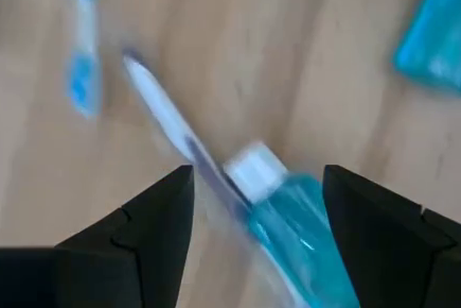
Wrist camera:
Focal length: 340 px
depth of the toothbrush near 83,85 Close to 7.0 in.
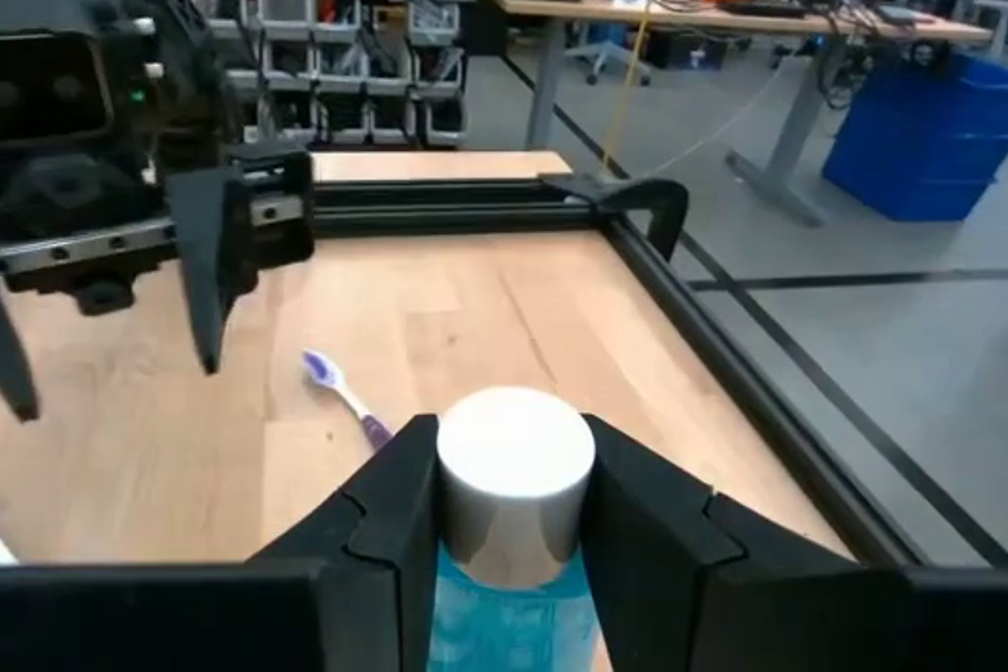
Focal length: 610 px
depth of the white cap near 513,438 Close to 3.4 in.
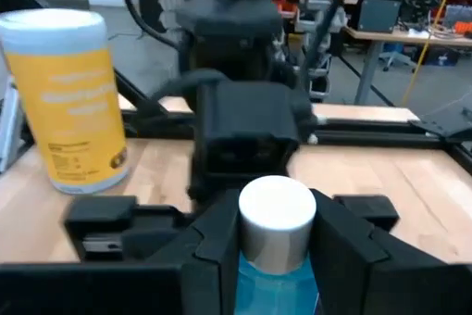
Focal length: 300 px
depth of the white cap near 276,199 Close to 3.4 in.
